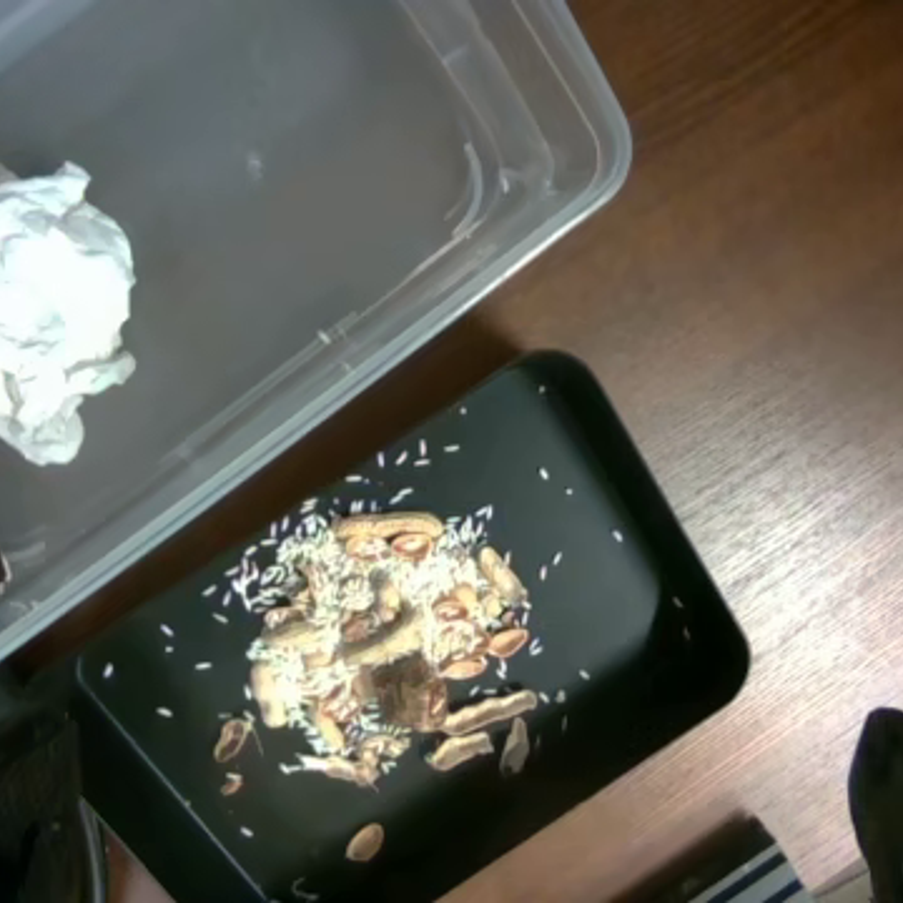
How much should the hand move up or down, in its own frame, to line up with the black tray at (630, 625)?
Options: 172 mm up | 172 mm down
172 mm down
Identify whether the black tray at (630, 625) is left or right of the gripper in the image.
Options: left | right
right
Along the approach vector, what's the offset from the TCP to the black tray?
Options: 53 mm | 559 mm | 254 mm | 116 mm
254 mm
